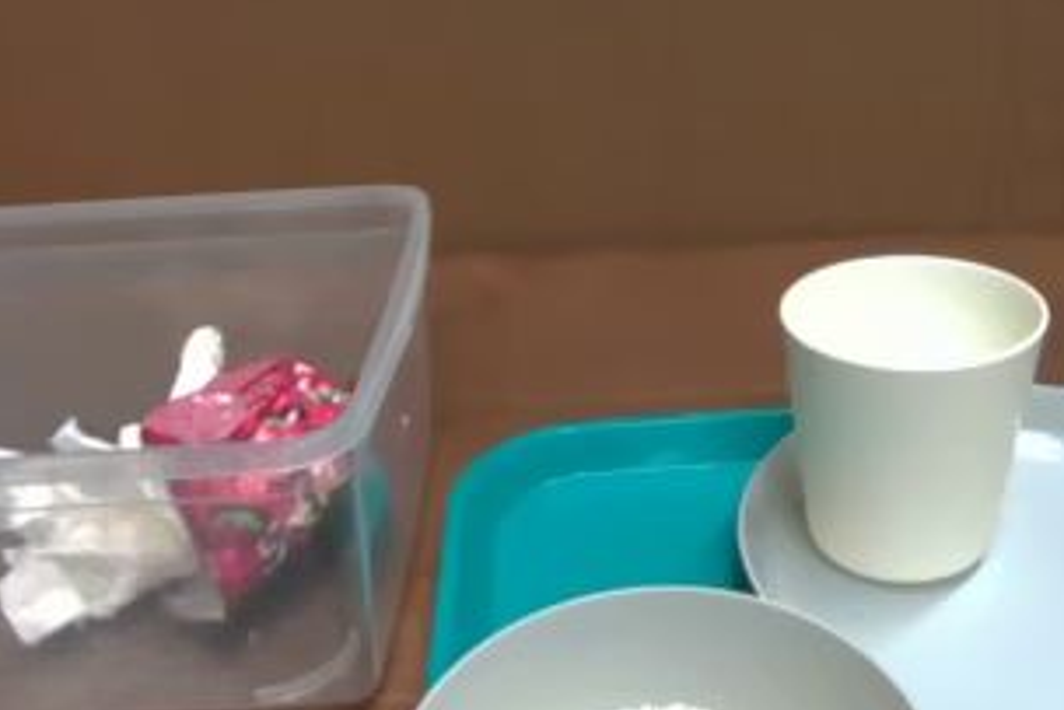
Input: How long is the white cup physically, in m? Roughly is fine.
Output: ~0.10 m
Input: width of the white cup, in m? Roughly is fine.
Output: ~0.06 m
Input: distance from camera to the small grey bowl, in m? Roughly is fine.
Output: ~0.30 m
